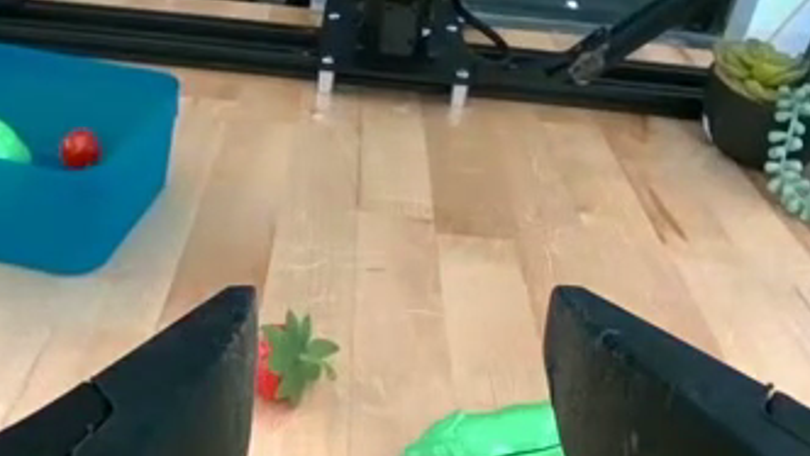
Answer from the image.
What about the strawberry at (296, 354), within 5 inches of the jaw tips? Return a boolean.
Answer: false
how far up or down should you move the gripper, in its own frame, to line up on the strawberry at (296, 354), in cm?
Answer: down 12.7 centimetres
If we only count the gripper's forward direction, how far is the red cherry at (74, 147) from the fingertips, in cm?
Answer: 36.0 centimetres
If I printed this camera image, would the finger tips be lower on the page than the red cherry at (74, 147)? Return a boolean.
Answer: true
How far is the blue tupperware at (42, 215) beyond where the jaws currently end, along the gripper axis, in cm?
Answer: 25.6 centimetres
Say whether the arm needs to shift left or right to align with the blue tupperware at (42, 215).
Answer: left
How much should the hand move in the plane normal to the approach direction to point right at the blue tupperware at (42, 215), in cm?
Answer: left 15.2 centimetres, down 8.9 centimetres
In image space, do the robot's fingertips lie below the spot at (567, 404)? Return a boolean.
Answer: false
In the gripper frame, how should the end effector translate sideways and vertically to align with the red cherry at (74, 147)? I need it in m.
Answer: left 0.169 metres, down 0.087 metres
